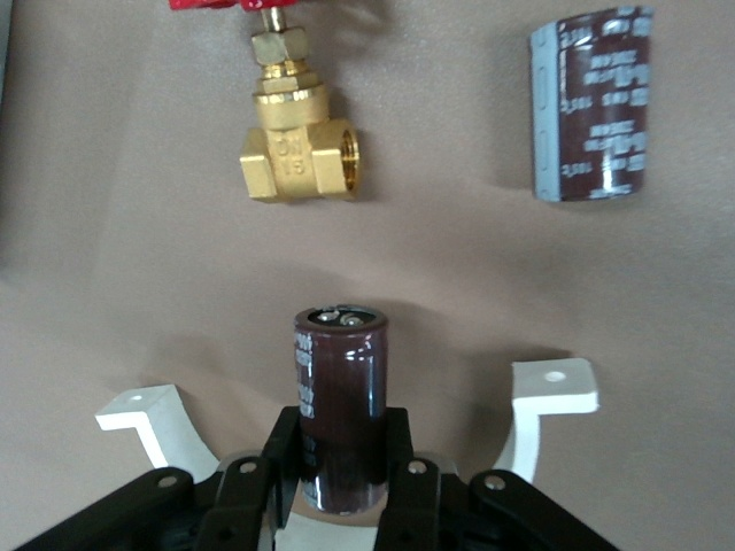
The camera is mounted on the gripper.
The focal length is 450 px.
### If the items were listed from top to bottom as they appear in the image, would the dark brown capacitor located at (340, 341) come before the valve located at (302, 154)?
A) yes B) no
B) no

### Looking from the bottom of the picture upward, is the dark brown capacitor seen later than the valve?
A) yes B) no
B) no

